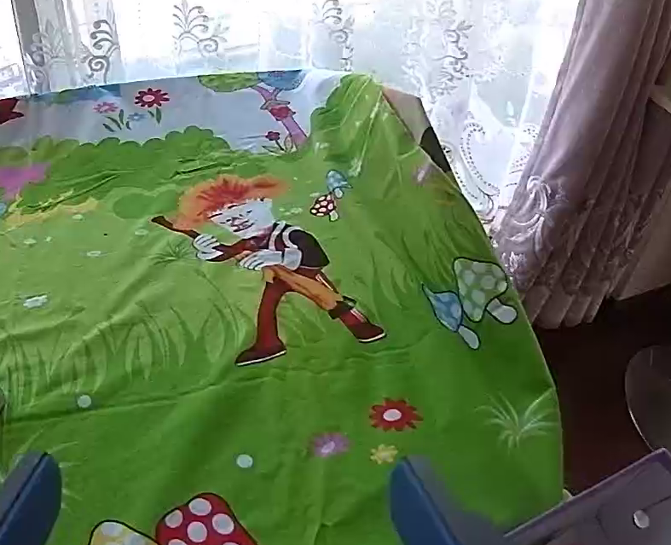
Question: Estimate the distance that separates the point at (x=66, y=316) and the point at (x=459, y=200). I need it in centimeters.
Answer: 33.8 centimeters

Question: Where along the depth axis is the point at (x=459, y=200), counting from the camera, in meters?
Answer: 0.431 meters

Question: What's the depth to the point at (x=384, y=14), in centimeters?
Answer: 75.5 centimeters

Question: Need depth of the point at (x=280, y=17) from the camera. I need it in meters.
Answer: 0.696 meters

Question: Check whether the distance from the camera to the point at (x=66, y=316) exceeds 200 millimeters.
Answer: yes

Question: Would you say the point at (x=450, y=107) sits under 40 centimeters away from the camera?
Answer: no

